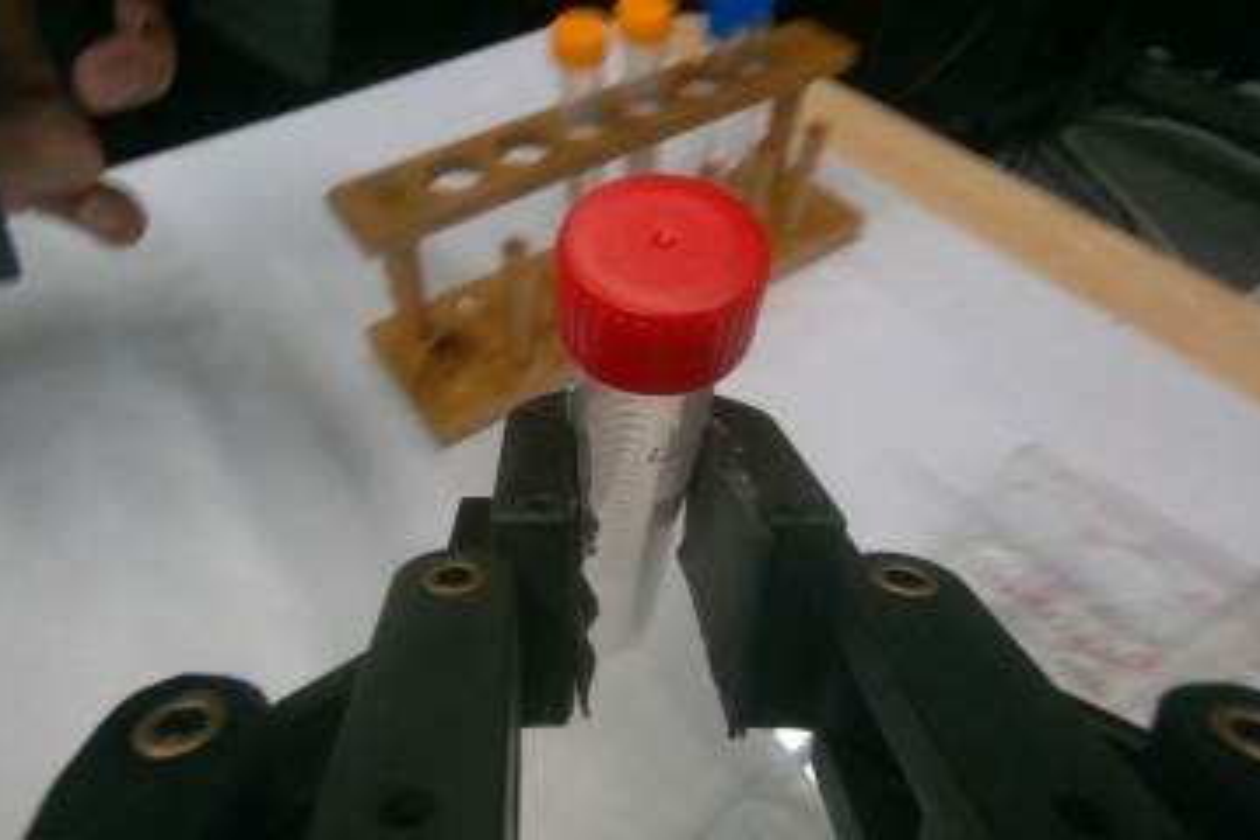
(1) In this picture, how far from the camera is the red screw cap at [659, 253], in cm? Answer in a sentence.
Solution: The distance between the lens and the red screw cap at [659, 253] is 5.8 cm.
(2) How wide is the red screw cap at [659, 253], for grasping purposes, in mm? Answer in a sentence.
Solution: Side to side, the width of the red screw cap at [659, 253] is about 16 mm.
